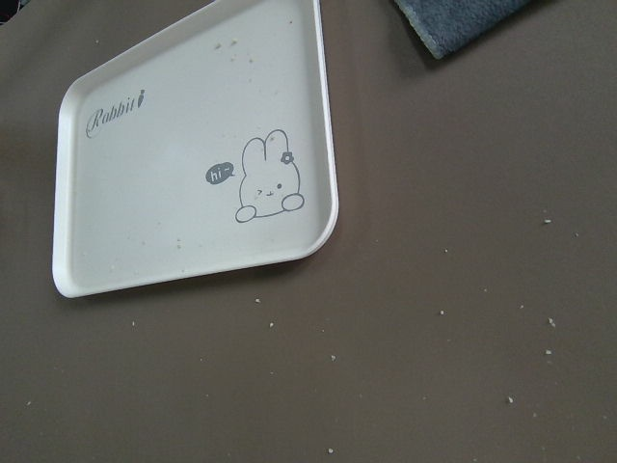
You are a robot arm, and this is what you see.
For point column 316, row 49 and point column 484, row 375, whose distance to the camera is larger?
Point column 316, row 49
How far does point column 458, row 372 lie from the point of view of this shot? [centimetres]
Approximately 24.0 centimeters
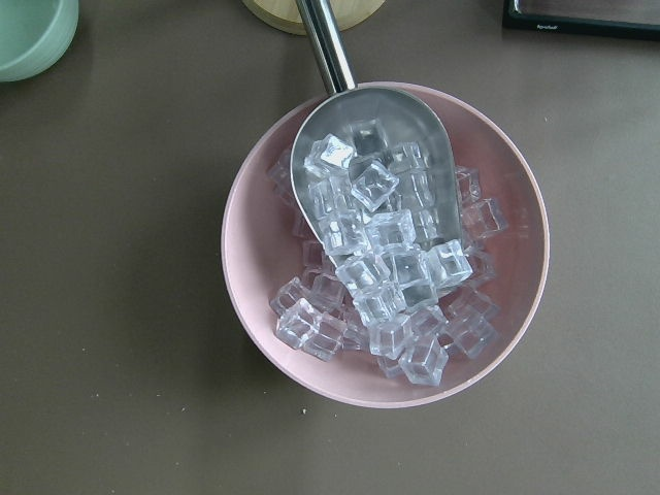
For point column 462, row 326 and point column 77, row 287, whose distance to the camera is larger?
Point column 77, row 287
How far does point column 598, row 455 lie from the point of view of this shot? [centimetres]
Approximately 36.5 centimeters
